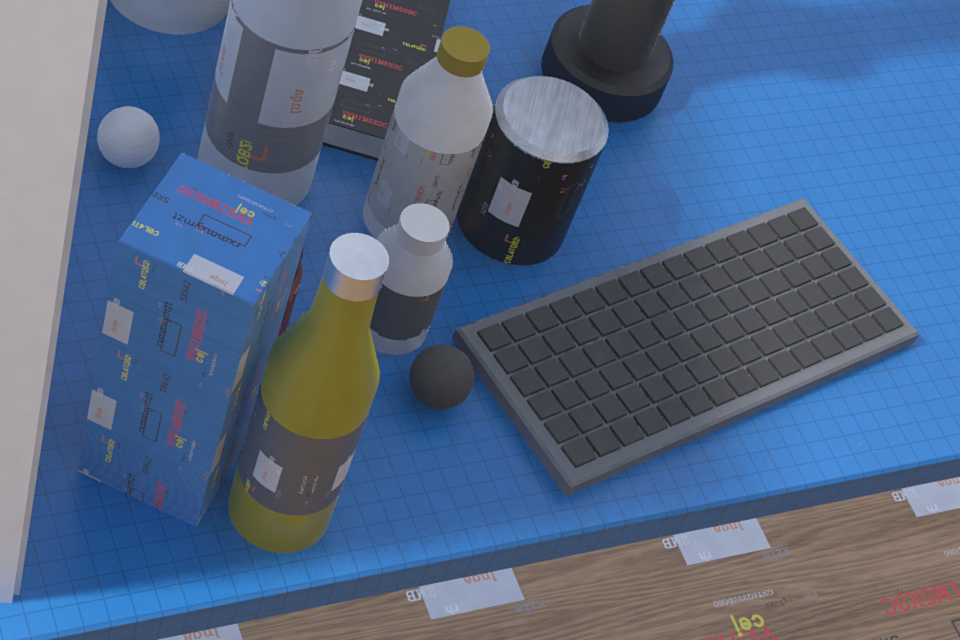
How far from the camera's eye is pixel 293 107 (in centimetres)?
124.2

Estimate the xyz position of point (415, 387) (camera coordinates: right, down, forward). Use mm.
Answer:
(-39, 41, 1235)

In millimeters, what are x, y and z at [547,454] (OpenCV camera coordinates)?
(41, 82, 1239)

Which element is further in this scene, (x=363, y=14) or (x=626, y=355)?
(x=363, y=14)

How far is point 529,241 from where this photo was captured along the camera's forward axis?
51.95 inches

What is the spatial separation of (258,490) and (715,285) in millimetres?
379

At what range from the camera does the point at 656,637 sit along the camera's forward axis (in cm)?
233.4

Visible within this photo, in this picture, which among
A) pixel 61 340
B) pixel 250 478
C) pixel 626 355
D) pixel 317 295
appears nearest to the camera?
pixel 317 295

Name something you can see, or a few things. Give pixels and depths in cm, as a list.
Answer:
- ball (441, 377): 122.6 cm
- can (532, 170): 126.9 cm

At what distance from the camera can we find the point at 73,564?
112.6cm

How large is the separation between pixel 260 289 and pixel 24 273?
0.153 m

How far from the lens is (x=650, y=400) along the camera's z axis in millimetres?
1283

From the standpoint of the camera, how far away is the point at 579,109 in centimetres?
128.9

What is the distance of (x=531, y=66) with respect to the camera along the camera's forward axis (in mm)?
1466

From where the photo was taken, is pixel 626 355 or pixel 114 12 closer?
pixel 626 355

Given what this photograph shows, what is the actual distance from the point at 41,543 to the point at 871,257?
0.622 metres

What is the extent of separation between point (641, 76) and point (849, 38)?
0.740 ft

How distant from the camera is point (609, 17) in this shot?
1.402m
